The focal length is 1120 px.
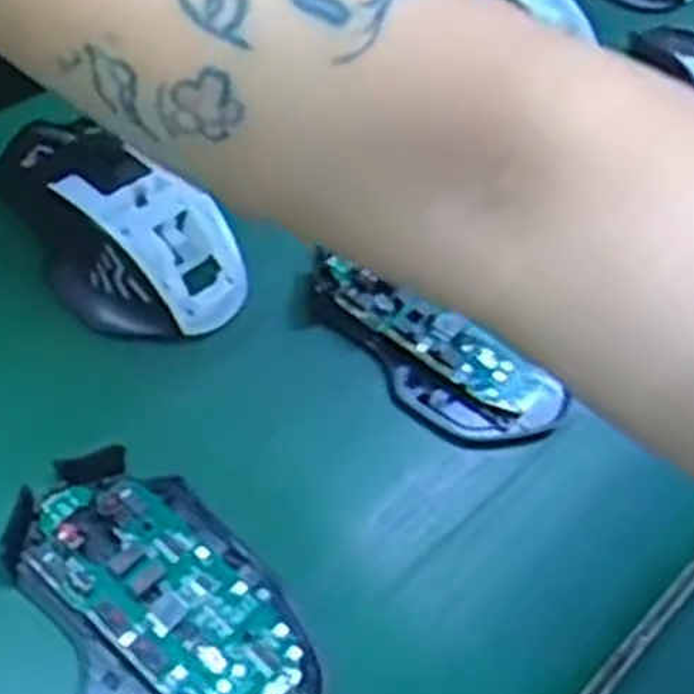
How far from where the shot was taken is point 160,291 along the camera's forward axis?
1.393 ft

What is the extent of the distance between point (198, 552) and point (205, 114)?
163mm

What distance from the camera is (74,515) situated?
1.233 ft

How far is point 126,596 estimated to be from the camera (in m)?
0.362

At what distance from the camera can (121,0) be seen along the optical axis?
272 mm

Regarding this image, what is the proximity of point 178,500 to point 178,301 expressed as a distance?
7.9 cm

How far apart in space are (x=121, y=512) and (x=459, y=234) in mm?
164

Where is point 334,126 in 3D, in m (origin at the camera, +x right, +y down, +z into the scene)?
(-0.004, -0.056, 0.279)

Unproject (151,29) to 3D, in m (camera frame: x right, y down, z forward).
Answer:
(-0.049, -0.079, 0.272)

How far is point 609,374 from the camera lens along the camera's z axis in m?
0.275

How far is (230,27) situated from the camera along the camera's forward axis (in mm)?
270

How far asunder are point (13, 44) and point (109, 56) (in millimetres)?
34

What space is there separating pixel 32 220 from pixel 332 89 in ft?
0.702

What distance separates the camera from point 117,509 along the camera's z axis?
0.380 meters

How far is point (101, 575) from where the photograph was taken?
0.362m

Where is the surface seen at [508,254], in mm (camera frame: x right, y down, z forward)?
(39, -23, 281)

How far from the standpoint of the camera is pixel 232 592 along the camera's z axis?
1.233 feet
